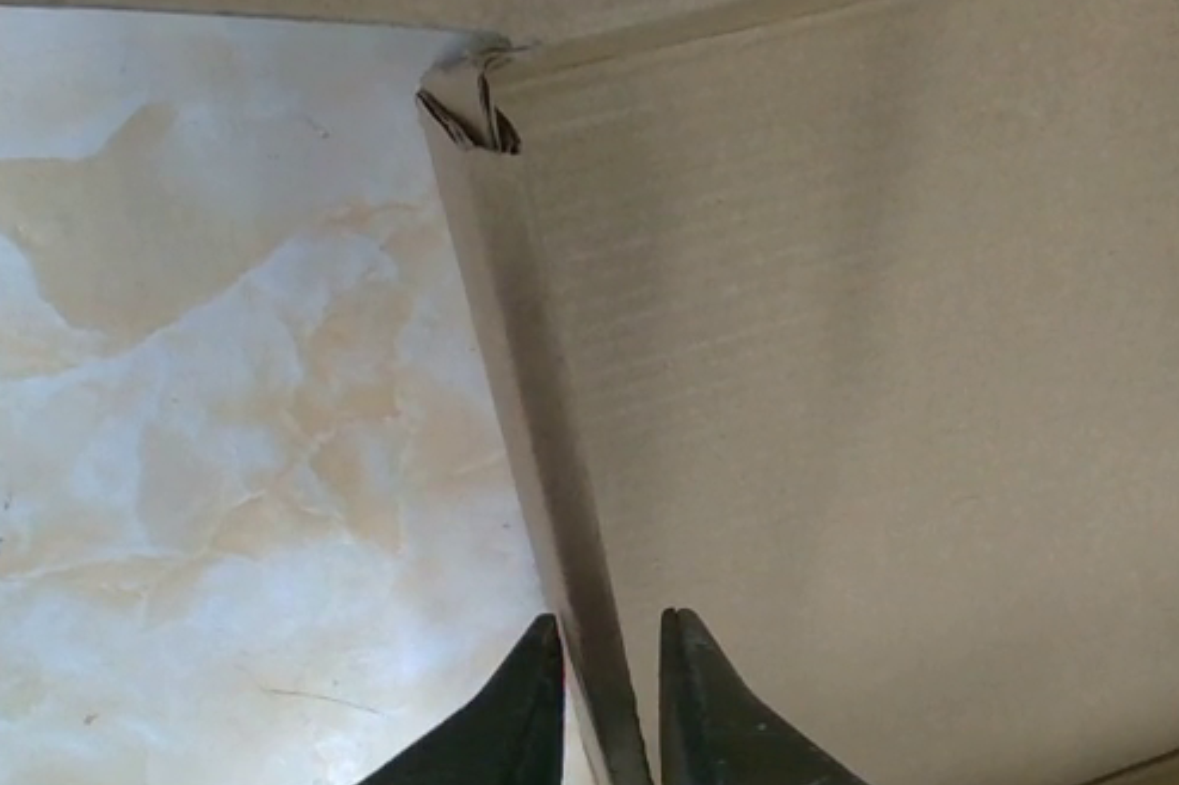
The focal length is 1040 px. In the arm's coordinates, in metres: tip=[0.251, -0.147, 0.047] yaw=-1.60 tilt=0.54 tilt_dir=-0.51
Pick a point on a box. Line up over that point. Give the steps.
Box: at (1039, 256)
Going straight down, the gripper lands at: (570, 550)
Error right in the image ≈ 0.084 m
Error up in the image ≈ 0.046 m
Image right, in the arm's axes = (cos(yaw), sin(yaw)) = (cos(-1.60), sin(-1.60)) = (-0.029, -1.000)
Image up, in the arm's axes = (-sin(yaw), cos(yaw)) = (1.000, -0.029)
Move = error right × image right + error up × image up = 0.084 × (-0.029, -1.000) + 0.046 × (1.000, -0.029) = (0.044, -0.085) m
Goal = tip + move = (0.251, -0.147) + (0.044, -0.085) = (0.295, -0.232) m
Length of the move = √(0.044² + (-0.085)²) = 0.096 m
Lined up before moving (within 0.02 m)? 0.096 ≥ 0.02, so no
